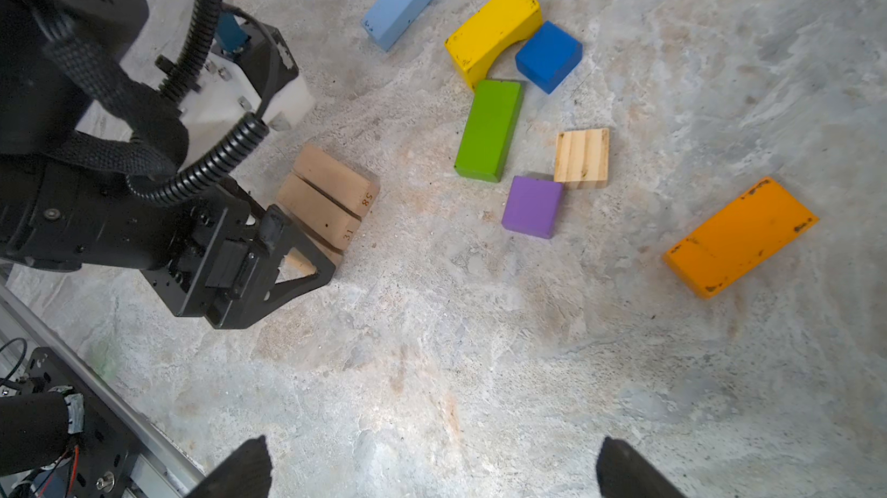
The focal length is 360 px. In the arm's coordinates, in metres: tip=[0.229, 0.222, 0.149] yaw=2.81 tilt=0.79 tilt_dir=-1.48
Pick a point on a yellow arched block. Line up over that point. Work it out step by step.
Yellow arched block: pixel (493, 31)
Spot straight below the gripper: (515, 397)
Error right in the image ≈ 0.006 m (as if seen from straight overhead; perspective puts the point's pixel left of the landing spot)
Error up in the image ≈ 0.211 m
Image right, in the arm's axes = (cos(yaw), sin(yaw)) = (cos(2.81), sin(2.81)) = (-0.946, 0.326)
Image up, in the arm's axes = (-sin(yaw), cos(yaw)) = (-0.326, -0.946)
Move = error right × image right + error up × image up = 0.006 × (-0.946, 0.326) + 0.211 × (-0.326, -0.946) = (-0.074, -0.198) m
Target = tip + move = (0.229, 0.222) + (-0.074, -0.198) = (0.155, 0.024) m
Distance to move = √((-0.074)² + (-0.198)²) = 0.211 m
Lined up already (within 0.02 m)? 0.211 ≥ 0.02, so no
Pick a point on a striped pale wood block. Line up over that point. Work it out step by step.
Striped pale wood block: pixel (582, 158)
Spot straight below the gripper: (515, 397)
Error right in the image ≈ 0.050 m
Error up in the image ≈ 0.127 m
Image right, in the arm's axes = (cos(yaw), sin(yaw)) = (cos(2.81), sin(2.81)) = (-0.946, 0.326)
Image up, in the arm's axes = (-sin(yaw), cos(yaw)) = (-0.326, -0.946)
Move = error right × image right + error up × image up = 0.050 × (-0.946, 0.326) + 0.127 × (-0.326, -0.946) = (-0.089, -0.104) m
Target = tip + move = (0.229, 0.222) + (-0.089, -0.104) = (0.140, 0.118) m
Distance to move = √((-0.089)² + (-0.104)²) = 0.137 m
Lined up already (within 0.02 m)? 0.137 ≥ 0.02, so no
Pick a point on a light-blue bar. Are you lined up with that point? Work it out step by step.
Light-blue bar: pixel (400, 4)
Spot straight below the gripper: (515, 397)
Error right in the image ≈ -0.067 m
Error up in the image ≈ 0.272 m
Image right, in the arm's axes = (cos(yaw), sin(yaw)) = (cos(2.81), sin(2.81)) = (-0.946, 0.326)
Image up, in the arm's axes = (-sin(yaw), cos(yaw)) = (-0.326, -0.946)
Move = error right × image right + error up × image up = -0.067 × (-0.946, 0.326) + 0.272 × (-0.326, -0.946) = (-0.025, -0.279) m
Target = tip + move = (0.229, 0.222) + (-0.025, -0.279) = (0.204, -0.057) m
Distance to move = √((-0.025)² + (-0.279)²) = 0.280 m
Lined up (within 0.02 m)? 0.280 ≥ 0.02, so no
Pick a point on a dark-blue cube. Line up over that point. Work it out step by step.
Dark-blue cube: pixel (548, 56)
Spot straight below the gripper: (515, 397)
Error right in the image ≈ 0.037 m
Error up in the image ≈ 0.195 m
Image right, in the arm's axes = (cos(yaw), sin(yaw)) = (cos(2.81), sin(2.81)) = (-0.946, 0.326)
Image up, in the arm's axes = (-sin(yaw), cos(yaw)) = (-0.326, -0.946)
Move = error right × image right + error up × image up = 0.037 × (-0.946, 0.326) + 0.195 × (-0.326, -0.946) = (-0.099, -0.172) m
Target = tip + move = (0.229, 0.222) + (-0.099, -0.172) = (0.130, 0.050) m
Distance to move = √((-0.099)² + (-0.172)²) = 0.198 m
Lined up already (within 0.02 m)? 0.198 ≥ 0.02, so no
